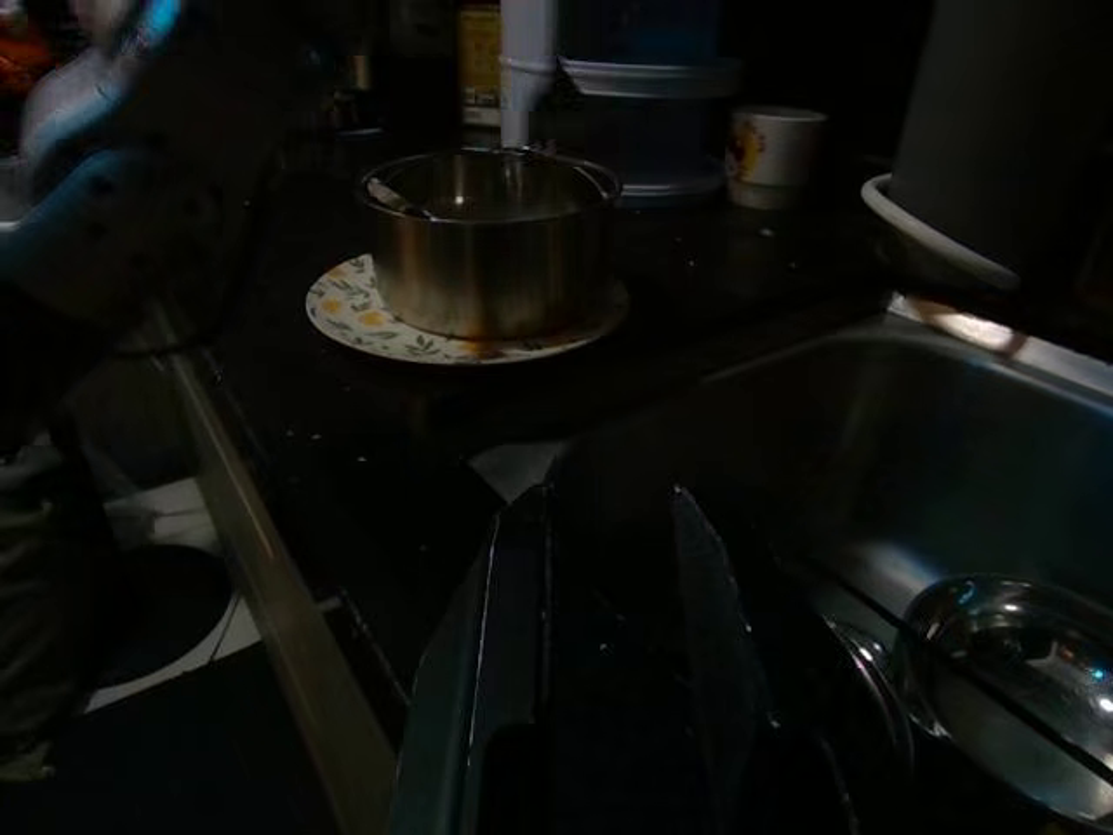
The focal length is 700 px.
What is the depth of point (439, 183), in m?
0.454
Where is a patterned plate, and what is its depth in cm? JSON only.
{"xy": [366, 317], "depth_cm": 41.8}
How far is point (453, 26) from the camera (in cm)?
91.8
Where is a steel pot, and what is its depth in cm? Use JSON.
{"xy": [489, 239], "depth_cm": 35.8}
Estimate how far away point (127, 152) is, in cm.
20.0
